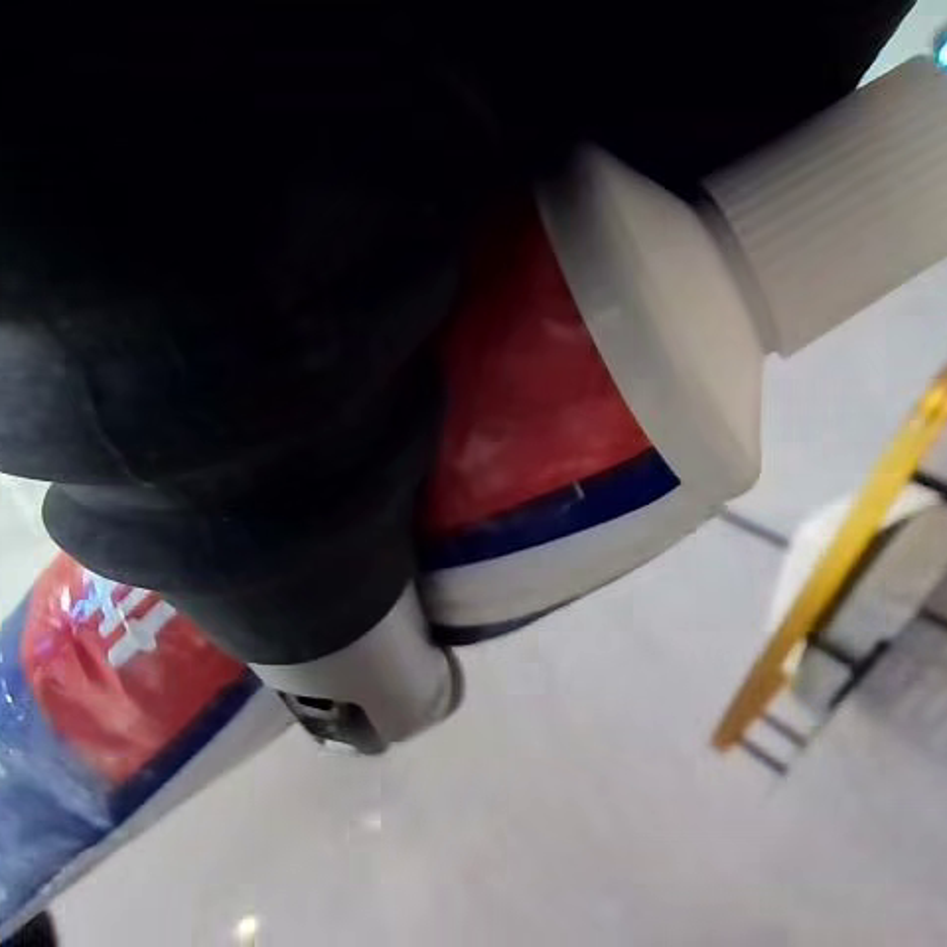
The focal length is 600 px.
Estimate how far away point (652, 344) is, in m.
0.07
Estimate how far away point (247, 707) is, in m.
0.10
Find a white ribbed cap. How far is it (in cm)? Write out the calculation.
Location: (882, 186)
Opposite edges: (812, 121), (906, 279)
Span in pixels = √((906 − 812)² + (279 − 121)²) = 184 px
True span ≈ 2.2 cm
Depth = focal length × true span / span in pixels = 600 × 2.2 / 184 = 7.2 cm
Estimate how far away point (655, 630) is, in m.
0.64
